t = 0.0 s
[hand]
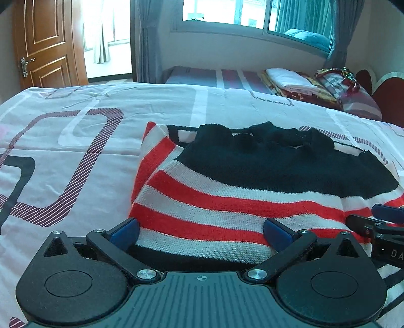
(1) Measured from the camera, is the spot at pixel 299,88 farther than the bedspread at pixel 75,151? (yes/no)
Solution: Yes.
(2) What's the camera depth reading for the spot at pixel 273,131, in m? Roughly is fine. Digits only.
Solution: 0.26
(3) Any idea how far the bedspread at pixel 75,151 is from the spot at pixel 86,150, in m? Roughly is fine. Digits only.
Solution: 0.02
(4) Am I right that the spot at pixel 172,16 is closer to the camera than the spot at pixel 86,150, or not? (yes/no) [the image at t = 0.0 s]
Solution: No.
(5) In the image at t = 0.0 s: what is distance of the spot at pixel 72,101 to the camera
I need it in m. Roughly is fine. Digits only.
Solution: 0.33
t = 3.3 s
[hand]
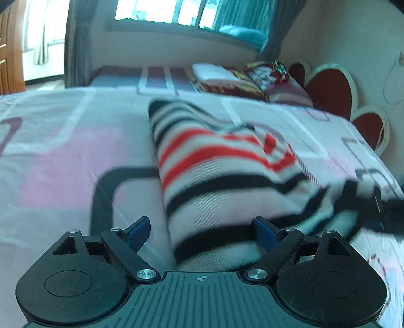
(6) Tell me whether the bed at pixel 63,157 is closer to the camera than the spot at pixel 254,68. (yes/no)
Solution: Yes.
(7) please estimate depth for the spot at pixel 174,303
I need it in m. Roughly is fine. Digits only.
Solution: 0.05
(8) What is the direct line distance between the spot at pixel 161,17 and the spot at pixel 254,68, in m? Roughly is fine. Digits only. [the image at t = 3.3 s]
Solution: 1.08
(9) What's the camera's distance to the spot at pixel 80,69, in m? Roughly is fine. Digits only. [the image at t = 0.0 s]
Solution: 1.49
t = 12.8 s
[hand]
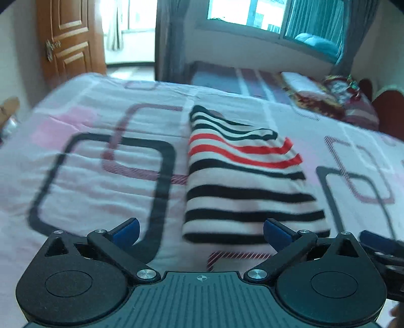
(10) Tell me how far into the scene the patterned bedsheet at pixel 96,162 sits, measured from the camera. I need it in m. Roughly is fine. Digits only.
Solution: 0.29
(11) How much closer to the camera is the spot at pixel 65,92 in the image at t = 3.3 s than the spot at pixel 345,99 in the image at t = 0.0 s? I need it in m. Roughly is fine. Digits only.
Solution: 0.77
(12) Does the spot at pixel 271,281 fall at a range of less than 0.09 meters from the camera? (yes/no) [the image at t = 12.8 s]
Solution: Yes.
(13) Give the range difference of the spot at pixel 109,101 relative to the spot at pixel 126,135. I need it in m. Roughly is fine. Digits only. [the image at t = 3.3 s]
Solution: 0.06
